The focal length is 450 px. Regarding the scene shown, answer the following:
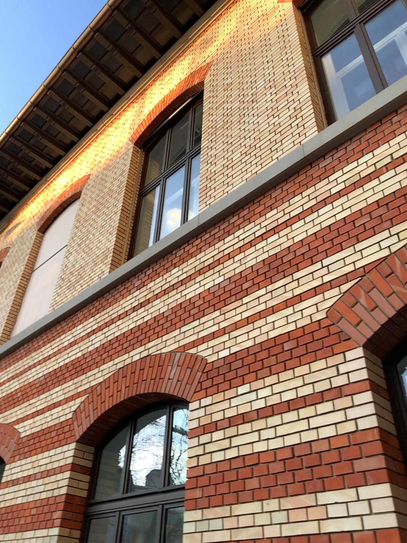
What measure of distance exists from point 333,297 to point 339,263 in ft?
0.88

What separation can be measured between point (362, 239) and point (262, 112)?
2.32 metres

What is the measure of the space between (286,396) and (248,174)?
242 cm

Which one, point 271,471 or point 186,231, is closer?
point 271,471

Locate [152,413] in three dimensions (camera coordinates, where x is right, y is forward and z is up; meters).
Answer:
(-0.48, 4.32, -1.42)

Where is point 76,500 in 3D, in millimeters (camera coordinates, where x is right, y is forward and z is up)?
(-1251, 4453, -2321)

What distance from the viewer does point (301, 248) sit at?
3576mm

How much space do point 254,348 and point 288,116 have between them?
2.50 metres

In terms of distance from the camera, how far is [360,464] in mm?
2488

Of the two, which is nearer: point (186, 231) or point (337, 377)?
point (337, 377)

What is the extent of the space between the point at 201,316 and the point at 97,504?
2152 millimetres

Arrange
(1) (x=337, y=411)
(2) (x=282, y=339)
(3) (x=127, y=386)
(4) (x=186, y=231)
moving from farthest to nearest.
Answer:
(4) (x=186, y=231) → (3) (x=127, y=386) → (2) (x=282, y=339) → (1) (x=337, y=411)

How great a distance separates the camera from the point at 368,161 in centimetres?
347

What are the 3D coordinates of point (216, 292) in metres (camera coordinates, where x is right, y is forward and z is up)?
(0.12, 4.07, -0.24)

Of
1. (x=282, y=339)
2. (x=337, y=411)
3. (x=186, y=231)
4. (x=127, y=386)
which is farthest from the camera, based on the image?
(x=186, y=231)

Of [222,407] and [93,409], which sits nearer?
[222,407]

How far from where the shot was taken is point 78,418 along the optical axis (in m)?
4.78

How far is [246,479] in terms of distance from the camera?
292 centimetres

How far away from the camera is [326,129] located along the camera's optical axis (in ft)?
12.6

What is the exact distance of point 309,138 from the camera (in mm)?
4043

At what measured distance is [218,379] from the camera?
3.53 meters

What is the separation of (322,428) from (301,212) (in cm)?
177

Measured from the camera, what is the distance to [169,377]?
157 inches
